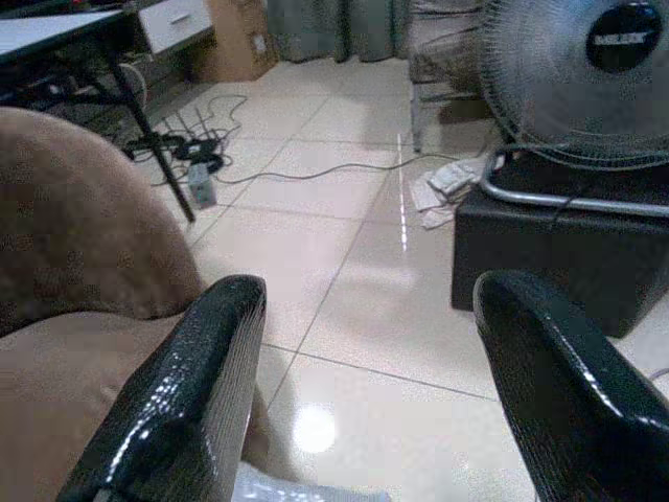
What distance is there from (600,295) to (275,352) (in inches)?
28.97

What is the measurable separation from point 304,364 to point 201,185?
89.2cm

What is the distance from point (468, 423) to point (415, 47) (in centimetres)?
119.7

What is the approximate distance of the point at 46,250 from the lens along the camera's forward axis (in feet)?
2.187

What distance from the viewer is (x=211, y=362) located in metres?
0.064

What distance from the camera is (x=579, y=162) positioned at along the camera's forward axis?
816mm

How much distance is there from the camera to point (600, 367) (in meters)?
0.063

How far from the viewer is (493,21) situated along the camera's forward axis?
2.472ft

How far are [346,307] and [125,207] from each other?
64.4 centimetres

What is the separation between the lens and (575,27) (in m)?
0.675

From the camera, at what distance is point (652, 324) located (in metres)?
0.931

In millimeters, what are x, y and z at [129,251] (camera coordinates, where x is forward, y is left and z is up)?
(627, 303, -2)

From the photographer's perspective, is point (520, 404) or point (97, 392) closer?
point (520, 404)

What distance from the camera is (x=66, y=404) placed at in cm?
58.9

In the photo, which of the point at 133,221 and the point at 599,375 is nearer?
the point at 599,375

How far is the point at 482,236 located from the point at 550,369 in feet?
2.846

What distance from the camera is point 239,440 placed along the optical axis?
8.0 centimetres

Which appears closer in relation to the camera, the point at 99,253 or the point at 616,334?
the point at 99,253

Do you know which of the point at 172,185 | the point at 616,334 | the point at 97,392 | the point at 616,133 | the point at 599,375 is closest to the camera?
the point at 599,375

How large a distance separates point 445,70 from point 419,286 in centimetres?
77.2

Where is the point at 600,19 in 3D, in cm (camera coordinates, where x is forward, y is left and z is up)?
(64.6, -40.3, 35.0)

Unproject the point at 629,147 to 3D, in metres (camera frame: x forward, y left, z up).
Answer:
(0.745, -0.518, 0.180)

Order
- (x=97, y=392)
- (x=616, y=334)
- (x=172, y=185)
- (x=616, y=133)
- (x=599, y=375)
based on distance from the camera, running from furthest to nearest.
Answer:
(x=172, y=185) → (x=616, y=334) → (x=616, y=133) → (x=97, y=392) → (x=599, y=375)
